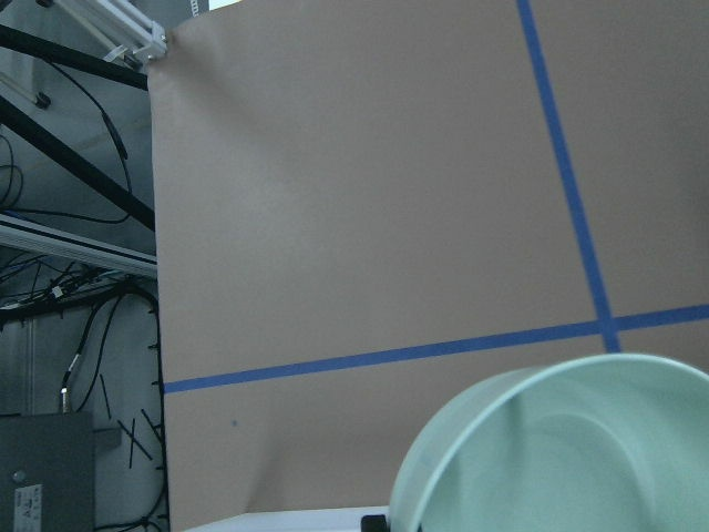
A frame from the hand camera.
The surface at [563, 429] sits 211 millimeters from the camera.
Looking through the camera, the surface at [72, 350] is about 1543 millimeters away.
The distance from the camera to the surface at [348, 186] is 461 millimeters.
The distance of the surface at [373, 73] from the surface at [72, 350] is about 1441 millimeters.
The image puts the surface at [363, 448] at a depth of 413 millimeters.
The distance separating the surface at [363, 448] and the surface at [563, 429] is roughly 230 millimeters.
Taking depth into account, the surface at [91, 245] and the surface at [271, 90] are 858 millimeters apart.
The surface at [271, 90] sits 513 millimeters from the camera.
